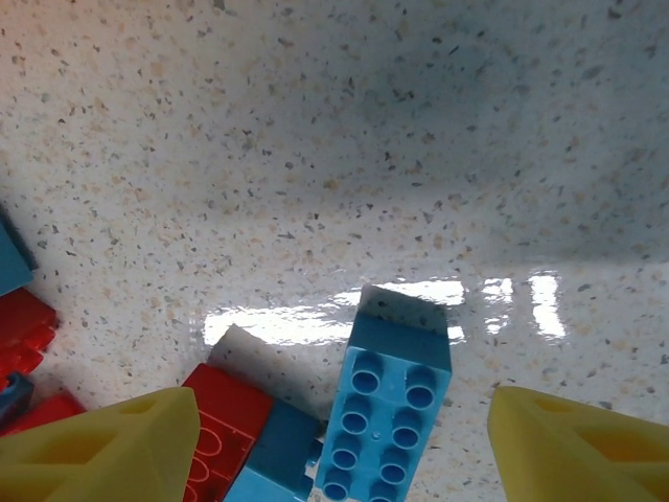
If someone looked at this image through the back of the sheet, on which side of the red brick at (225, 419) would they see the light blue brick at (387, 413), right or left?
left
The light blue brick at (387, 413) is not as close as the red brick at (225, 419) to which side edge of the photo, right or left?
left
